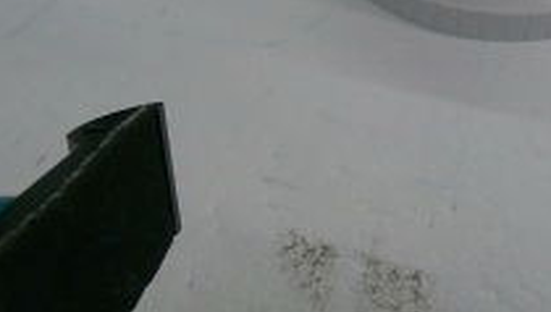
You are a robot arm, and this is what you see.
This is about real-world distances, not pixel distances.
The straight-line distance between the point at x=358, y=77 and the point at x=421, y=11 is 4.4 cm.
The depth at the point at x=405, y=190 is 19.8 cm.
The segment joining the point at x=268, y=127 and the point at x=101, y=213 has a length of 15.0 cm.
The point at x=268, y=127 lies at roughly 22.5 cm from the camera.
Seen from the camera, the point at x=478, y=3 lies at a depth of 23.1 cm.
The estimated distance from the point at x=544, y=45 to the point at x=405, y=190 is 9.8 cm.
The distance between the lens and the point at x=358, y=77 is 23.4 cm.
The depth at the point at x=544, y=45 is 23.0 cm.
